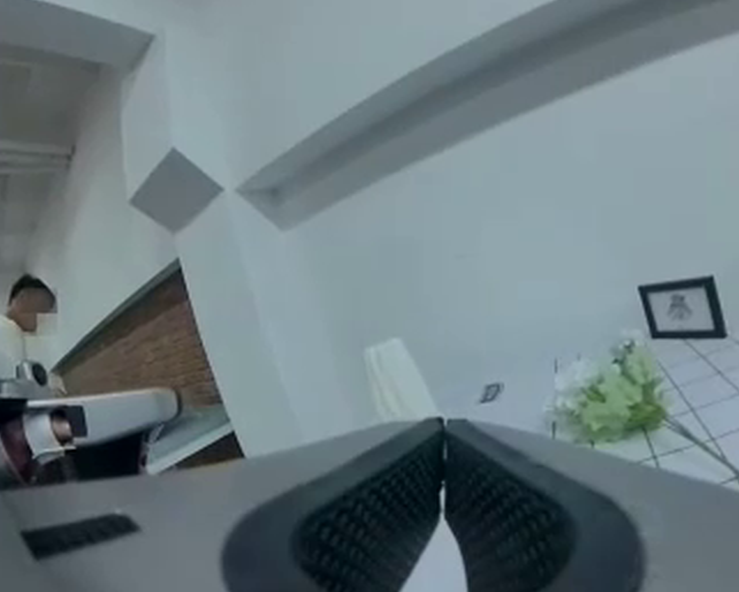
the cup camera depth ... not in frame
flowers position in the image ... column 608, row 401
